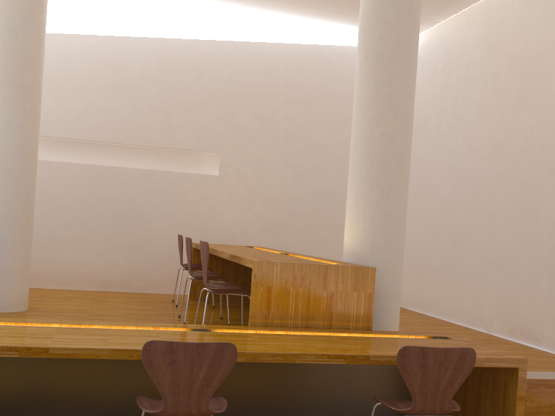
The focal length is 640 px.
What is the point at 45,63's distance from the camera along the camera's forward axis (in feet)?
22.8

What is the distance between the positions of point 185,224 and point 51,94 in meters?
2.01

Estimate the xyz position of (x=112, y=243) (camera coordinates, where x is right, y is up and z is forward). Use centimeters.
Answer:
(-182, -39, 708)

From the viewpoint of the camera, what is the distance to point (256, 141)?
7.49 m

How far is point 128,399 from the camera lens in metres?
3.49

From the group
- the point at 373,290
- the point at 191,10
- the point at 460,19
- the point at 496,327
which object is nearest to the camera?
the point at 373,290

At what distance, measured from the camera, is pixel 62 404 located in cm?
341

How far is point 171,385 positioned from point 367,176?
232 cm

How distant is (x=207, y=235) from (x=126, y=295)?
3.74 feet

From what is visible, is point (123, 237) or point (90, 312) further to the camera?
point (123, 237)

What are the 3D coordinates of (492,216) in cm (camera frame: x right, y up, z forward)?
(196, -8, 591)

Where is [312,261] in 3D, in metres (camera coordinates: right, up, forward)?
(0.23, -0.35, 4.14)

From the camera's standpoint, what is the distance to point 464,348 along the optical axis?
2907 millimetres

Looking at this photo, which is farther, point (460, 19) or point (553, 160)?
point (460, 19)

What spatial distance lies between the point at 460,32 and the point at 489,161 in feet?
5.12

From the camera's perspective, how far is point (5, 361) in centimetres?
334

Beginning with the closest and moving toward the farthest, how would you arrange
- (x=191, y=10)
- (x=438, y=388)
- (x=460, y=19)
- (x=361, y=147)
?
(x=438, y=388), (x=361, y=147), (x=460, y=19), (x=191, y=10)

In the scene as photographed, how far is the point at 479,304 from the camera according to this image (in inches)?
236

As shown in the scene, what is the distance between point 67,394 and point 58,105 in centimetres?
431

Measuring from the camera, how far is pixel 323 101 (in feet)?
25.3

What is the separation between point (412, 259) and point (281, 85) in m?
2.53

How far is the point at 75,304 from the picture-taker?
5789mm

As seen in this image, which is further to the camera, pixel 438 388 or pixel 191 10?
pixel 191 10
